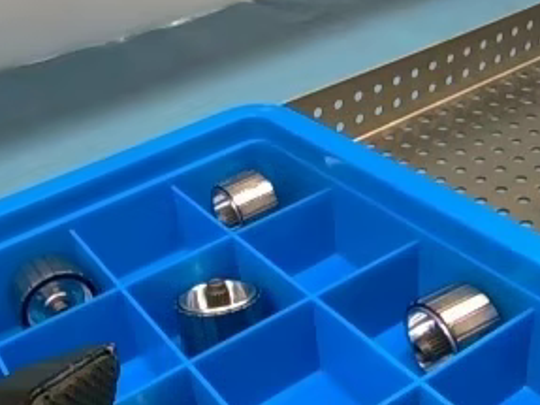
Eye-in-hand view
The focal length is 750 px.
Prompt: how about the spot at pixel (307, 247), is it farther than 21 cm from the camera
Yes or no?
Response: Yes.

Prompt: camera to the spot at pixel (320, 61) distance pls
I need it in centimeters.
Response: 55.2 cm.

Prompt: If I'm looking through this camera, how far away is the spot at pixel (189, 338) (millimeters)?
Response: 276 mm.

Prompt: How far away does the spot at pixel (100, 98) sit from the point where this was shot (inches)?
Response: 20.9 in.

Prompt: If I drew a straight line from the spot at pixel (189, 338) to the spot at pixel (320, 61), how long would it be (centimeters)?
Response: 32.4 cm.

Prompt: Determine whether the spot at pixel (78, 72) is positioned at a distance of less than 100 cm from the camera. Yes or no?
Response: Yes.

